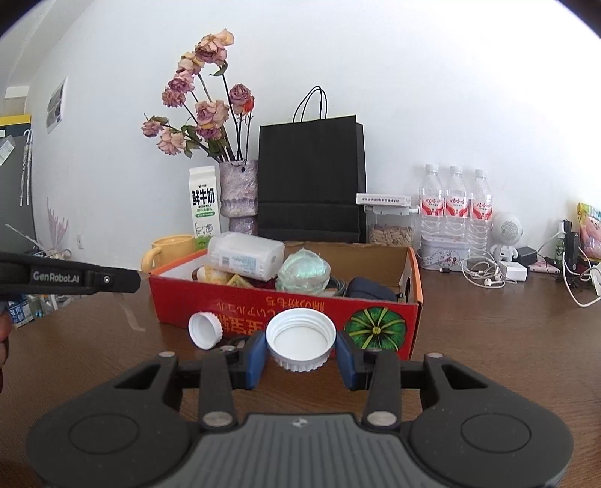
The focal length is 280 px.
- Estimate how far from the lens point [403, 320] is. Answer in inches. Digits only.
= 9.2
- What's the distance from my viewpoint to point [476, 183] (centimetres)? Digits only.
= 54.5
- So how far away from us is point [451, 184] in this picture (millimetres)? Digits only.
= 566
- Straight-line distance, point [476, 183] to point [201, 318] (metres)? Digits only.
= 0.637
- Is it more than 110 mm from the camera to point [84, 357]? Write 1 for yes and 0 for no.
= 1
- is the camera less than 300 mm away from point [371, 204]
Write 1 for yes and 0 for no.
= 0
